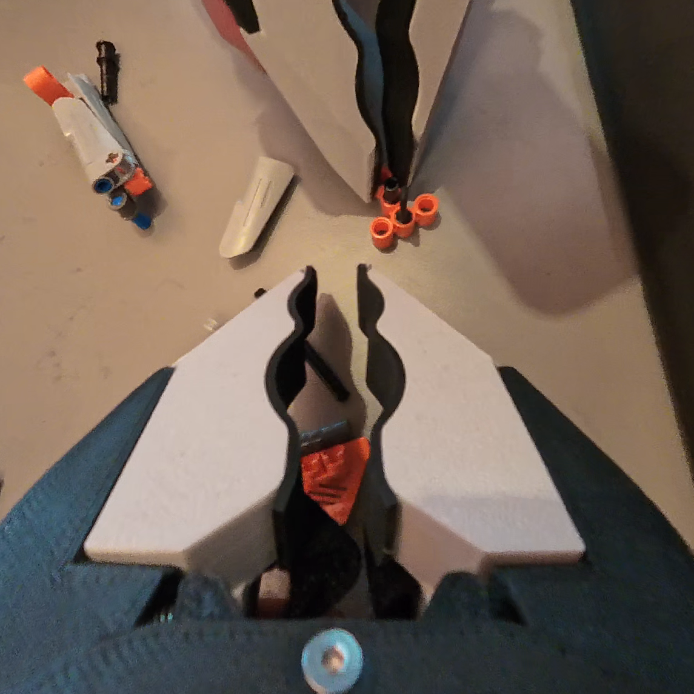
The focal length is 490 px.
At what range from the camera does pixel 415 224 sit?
159 mm

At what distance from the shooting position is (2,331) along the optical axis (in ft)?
0.592

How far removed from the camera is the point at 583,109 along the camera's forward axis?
160mm

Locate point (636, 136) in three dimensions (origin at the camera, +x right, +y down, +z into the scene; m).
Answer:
(0.085, -0.063, 0.144)

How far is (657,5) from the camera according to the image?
0.462 feet

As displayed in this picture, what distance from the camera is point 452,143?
16.5 centimetres

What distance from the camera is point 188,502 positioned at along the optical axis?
0.070m

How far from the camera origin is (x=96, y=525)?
0.219 feet

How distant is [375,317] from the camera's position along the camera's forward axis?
0.116m

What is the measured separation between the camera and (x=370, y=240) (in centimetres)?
16.4

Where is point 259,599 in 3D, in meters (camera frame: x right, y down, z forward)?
(-0.026, 0.073, 0.146)
